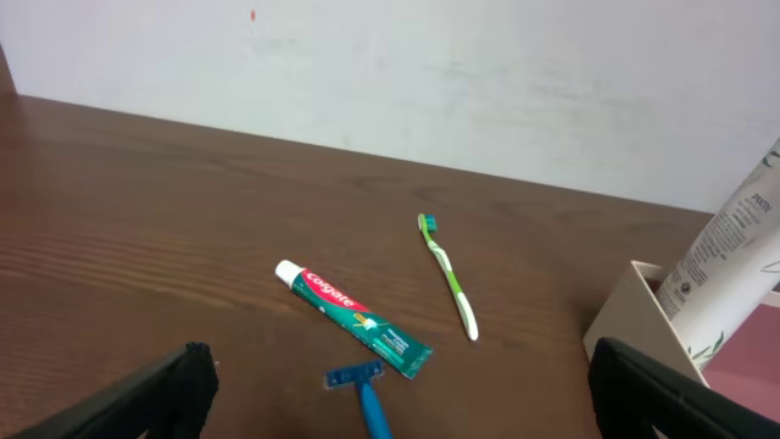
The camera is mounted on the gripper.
Question: how far to the blue razor from the fingertips
Roughly is fine.
Answer: Roughly 20 centimetres

Question: tool tip to the green toothbrush, distance please
Roughly is fine.
Answer: Roughly 36 centimetres

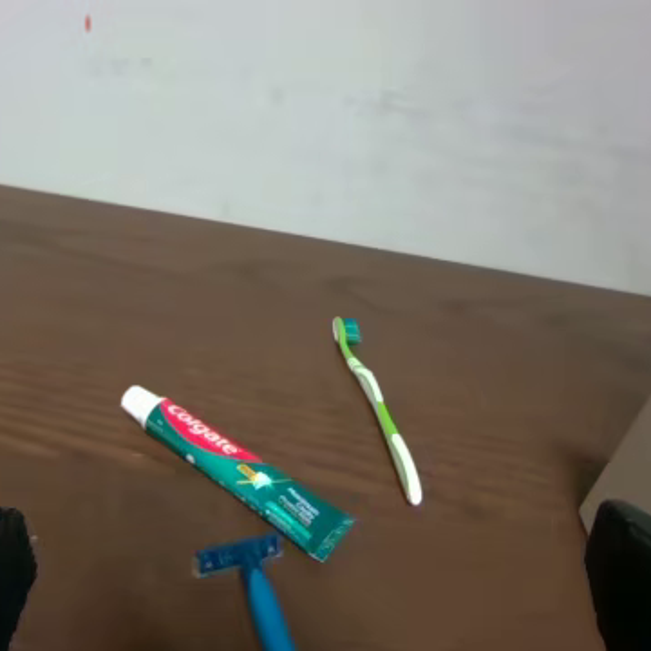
Question: how far to the blue razor from the fingertips
Roughly is fine.
Answer: Roughly 20 centimetres

Question: tool tip to the toothpaste tube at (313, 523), distance please
Roughly is fine.
Answer: Roughly 21 centimetres

